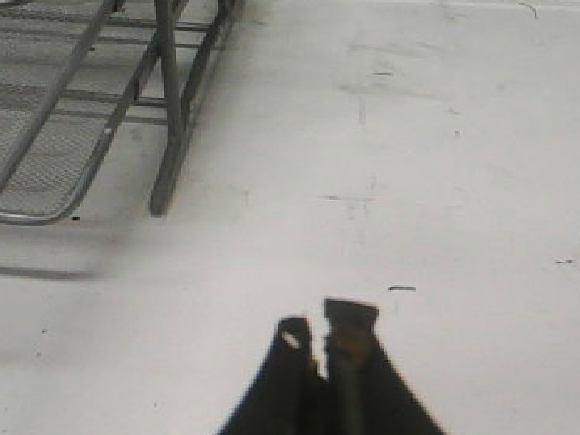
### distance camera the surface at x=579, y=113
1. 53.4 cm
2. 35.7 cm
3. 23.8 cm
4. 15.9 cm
1

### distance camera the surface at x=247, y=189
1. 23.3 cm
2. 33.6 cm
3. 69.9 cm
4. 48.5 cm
4

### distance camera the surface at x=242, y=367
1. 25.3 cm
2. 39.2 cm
2

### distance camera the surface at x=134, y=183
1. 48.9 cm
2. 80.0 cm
1

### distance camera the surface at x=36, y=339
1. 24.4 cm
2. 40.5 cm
2

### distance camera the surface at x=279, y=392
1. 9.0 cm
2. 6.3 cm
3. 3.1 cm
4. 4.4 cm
1

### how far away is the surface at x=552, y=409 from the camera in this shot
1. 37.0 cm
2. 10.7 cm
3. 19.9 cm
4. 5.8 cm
1

